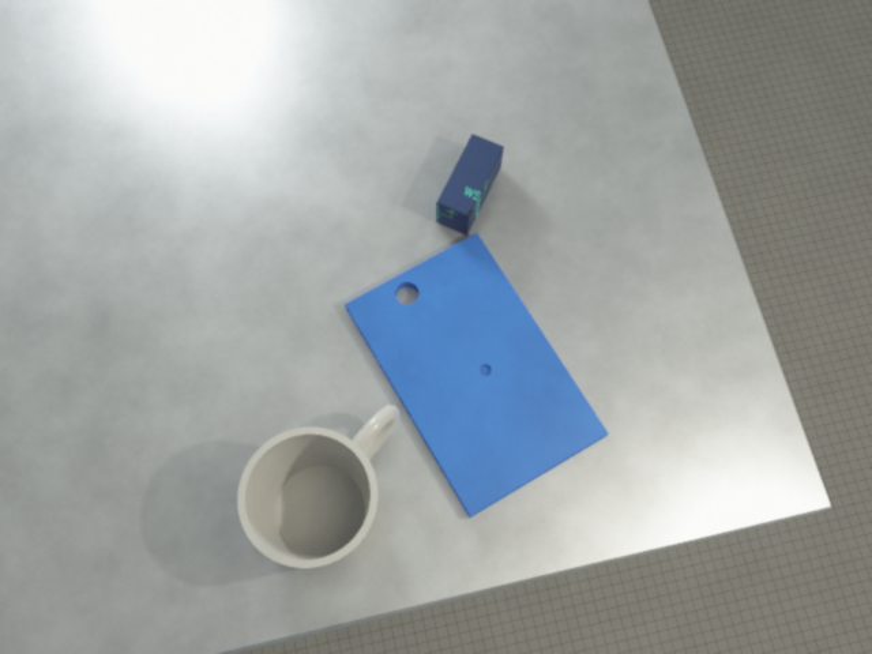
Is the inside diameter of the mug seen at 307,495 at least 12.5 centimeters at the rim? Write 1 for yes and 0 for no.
0

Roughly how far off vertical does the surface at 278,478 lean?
~8°.

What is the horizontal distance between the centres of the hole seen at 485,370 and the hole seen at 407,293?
~8.1 centimeters.

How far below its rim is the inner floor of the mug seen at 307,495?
~6.7 centimeters.

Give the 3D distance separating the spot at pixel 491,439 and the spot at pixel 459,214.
~16.3 centimeters.

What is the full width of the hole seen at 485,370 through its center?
~0.9 centimeters.

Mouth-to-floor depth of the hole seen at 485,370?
~0.3 centimeters.

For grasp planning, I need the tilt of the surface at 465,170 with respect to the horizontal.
~0°.

